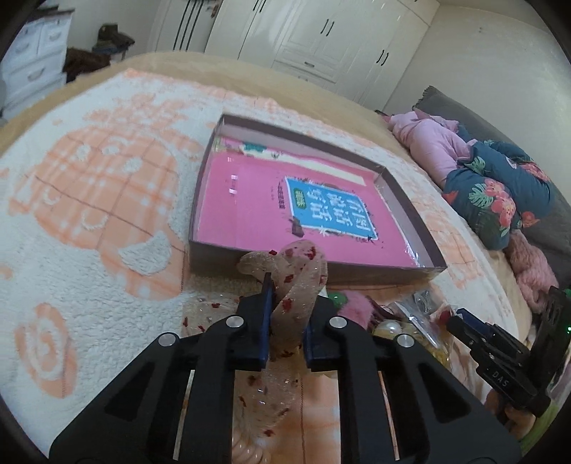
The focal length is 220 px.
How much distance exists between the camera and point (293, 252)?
110mm

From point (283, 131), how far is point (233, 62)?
3.711 ft

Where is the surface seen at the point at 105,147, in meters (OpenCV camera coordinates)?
(-0.216, -0.095, 0.185)

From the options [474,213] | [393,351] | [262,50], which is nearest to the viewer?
[393,351]

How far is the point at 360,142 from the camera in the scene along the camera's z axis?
0.56 m

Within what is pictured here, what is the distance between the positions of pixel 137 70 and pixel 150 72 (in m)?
0.07

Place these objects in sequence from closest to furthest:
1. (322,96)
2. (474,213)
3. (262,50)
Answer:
(474,213) → (322,96) → (262,50)

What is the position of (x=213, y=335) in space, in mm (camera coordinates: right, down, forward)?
(-25, 38, 68)

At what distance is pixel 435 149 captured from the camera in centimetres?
72.0

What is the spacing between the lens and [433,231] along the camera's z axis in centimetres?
36.8

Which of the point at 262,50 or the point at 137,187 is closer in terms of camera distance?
the point at 137,187

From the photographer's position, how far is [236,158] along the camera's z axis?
0.27 meters

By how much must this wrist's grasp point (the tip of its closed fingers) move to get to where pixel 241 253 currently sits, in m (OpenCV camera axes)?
(-0.027, -0.019, 0.004)

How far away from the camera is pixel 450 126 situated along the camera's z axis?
1.20 m

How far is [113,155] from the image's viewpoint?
0.18 meters

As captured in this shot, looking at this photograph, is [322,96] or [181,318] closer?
[181,318]

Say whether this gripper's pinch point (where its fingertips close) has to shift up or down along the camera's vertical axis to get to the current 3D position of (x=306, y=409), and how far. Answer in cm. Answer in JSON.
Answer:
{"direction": "down", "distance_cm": 8.2}

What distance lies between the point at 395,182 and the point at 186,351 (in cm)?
38.6

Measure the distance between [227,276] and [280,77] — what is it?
1.23 metres

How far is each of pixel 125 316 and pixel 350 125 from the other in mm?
806

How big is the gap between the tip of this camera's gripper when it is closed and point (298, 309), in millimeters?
48

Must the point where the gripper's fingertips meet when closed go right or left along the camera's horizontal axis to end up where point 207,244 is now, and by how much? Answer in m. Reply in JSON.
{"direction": "left", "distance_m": 0.046}

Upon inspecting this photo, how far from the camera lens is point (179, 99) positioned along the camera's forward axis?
341mm

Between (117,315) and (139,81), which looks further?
(139,81)

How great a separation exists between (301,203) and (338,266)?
0.11m

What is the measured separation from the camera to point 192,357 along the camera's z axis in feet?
0.20

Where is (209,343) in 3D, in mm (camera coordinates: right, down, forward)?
(-25, 39, 63)
